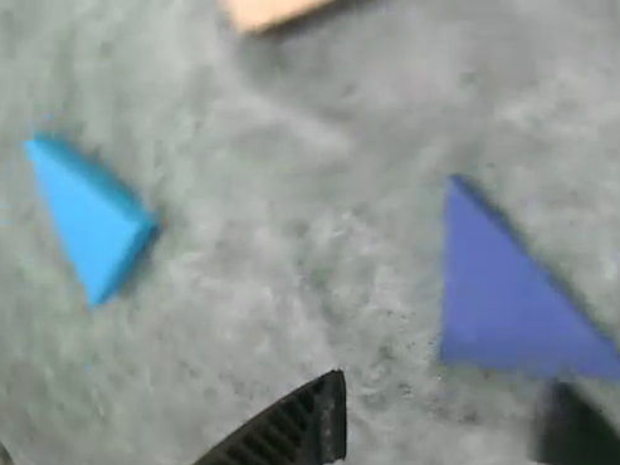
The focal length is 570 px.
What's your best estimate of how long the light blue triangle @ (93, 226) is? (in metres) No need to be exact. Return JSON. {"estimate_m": 0.04}
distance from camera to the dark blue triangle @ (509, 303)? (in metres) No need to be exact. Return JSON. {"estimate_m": 0.14}
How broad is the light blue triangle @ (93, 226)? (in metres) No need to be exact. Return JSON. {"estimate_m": 0.02}
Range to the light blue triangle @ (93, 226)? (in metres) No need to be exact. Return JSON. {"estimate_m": 0.14}
